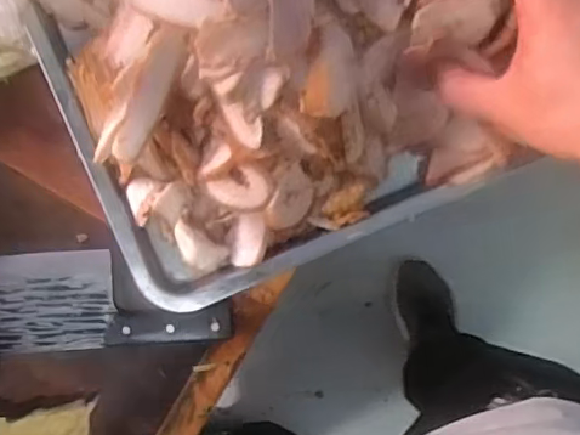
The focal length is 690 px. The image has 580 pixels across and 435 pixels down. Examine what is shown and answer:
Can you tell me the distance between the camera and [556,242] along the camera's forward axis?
1.548m

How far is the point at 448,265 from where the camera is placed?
156.1 cm

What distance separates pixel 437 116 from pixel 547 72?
0.322 feet

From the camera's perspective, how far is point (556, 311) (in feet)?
5.148

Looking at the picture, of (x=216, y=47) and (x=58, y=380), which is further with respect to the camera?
(x=58, y=380)

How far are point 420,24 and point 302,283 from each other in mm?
1091

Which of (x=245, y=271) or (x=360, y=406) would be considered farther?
(x=360, y=406)

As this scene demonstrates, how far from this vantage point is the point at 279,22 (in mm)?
449

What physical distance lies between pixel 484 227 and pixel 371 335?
0.317 m

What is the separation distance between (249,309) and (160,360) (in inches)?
3.79

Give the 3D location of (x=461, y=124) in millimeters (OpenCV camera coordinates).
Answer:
(113, -60, 524)

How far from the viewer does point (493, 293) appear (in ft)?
5.164

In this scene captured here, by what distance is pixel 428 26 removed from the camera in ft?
1.555

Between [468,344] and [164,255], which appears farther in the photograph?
[468,344]

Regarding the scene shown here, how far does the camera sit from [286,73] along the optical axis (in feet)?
1.487

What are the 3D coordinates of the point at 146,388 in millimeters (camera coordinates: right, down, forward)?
(-135, 161, 627)

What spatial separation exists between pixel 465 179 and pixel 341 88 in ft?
0.366

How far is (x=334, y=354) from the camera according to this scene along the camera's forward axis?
59.62 inches

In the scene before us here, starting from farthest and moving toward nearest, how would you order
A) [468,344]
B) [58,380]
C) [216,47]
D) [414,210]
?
[468,344], [58,380], [414,210], [216,47]

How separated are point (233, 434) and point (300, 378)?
221 millimetres

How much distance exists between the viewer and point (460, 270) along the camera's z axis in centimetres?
156.5

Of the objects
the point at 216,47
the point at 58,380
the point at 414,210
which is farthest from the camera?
the point at 58,380

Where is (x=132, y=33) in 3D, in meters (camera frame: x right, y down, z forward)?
(-0.108, -0.123, 0.476)
